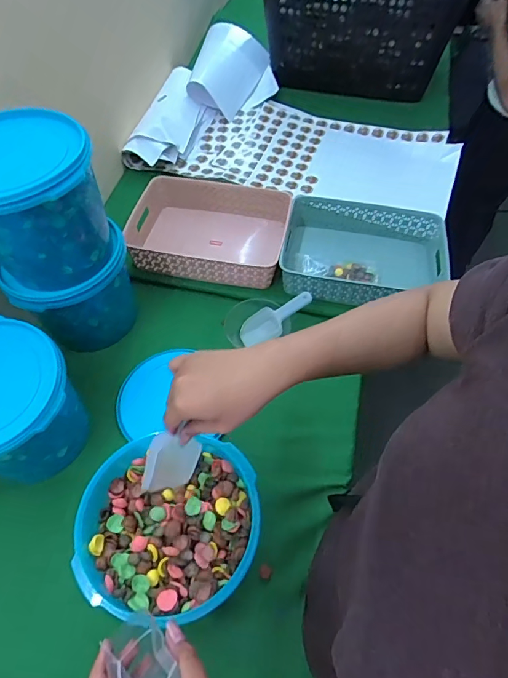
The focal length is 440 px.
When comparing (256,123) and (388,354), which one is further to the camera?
(256,123)

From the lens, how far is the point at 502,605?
0.799 ft

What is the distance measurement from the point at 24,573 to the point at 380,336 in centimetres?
59.6

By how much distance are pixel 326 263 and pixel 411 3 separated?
76.9cm

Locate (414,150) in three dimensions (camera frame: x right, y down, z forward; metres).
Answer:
(0.428, -0.502, 1.165)

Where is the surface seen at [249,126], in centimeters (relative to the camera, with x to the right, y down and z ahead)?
(-1.3, -58.0, 119.3)

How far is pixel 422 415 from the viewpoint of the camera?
0.363 m

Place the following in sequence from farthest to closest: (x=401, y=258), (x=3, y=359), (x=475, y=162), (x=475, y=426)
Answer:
(x=475, y=162), (x=401, y=258), (x=3, y=359), (x=475, y=426)

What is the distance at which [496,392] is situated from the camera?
1.021 feet

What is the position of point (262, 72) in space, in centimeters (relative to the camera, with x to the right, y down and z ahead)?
(2.7, -80.9, 132.7)

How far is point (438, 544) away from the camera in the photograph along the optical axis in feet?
0.964

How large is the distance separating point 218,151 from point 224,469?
2.864 feet

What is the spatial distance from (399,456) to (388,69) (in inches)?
49.17

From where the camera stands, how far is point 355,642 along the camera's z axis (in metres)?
0.339

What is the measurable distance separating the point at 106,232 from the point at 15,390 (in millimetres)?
277

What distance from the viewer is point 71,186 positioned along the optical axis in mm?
550

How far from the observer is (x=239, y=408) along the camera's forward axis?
41.2cm

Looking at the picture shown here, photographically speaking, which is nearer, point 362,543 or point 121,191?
point 362,543

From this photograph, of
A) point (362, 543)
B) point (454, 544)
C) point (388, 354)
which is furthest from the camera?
point (388, 354)

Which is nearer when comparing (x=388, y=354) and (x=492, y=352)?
(x=492, y=352)

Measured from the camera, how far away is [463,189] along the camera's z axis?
1456 mm

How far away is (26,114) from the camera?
1.984 feet

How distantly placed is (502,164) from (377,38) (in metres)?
0.536
